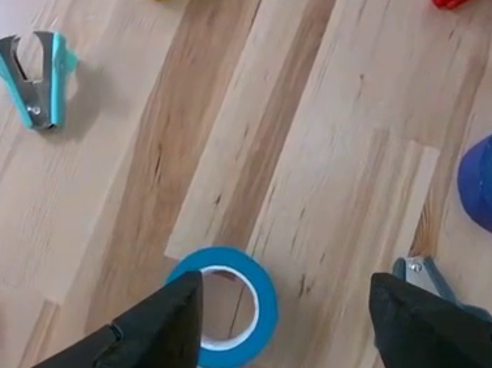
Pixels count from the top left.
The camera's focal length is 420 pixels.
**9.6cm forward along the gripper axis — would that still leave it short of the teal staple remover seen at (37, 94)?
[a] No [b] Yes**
b

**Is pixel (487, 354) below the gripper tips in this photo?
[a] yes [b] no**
a

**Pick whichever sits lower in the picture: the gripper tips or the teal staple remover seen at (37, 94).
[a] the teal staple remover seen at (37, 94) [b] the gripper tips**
b

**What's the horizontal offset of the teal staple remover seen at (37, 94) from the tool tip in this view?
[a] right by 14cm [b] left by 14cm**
b

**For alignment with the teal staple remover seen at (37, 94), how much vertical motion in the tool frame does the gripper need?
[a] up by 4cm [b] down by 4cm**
a

